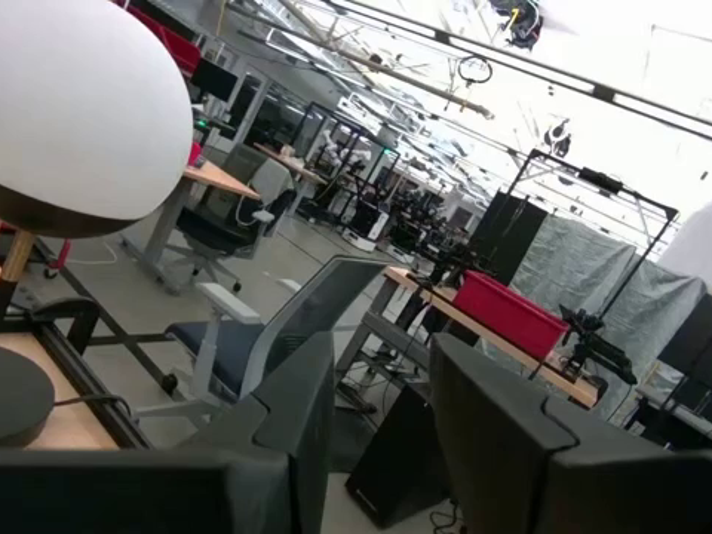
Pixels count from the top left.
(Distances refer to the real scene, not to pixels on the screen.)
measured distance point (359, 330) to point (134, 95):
8.2 ft
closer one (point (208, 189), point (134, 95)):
point (134, 95)
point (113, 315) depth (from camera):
7.9 ft
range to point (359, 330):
9.1 ft
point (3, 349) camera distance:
1.6 ft
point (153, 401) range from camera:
6.4 ft
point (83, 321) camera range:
2.1 ft
